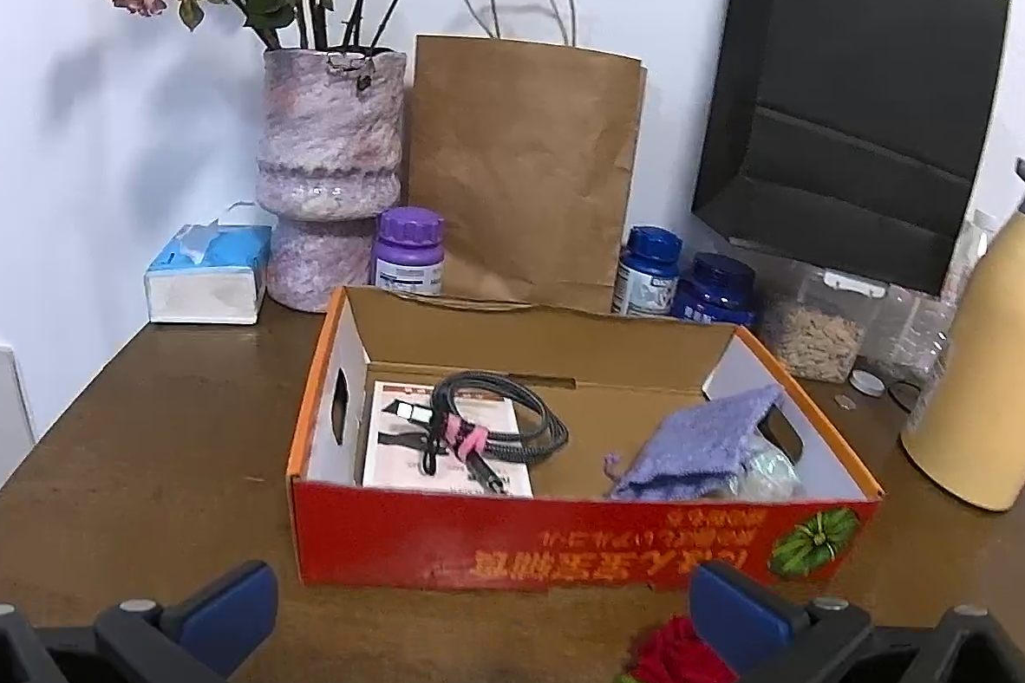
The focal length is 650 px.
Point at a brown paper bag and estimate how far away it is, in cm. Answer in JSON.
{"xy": [525, 135], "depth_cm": 53.5}
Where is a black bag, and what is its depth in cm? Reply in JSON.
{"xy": [858, 73], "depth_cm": 44.9}
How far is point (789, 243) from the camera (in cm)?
52.8
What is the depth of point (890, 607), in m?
0.350
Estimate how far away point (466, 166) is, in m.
0.557
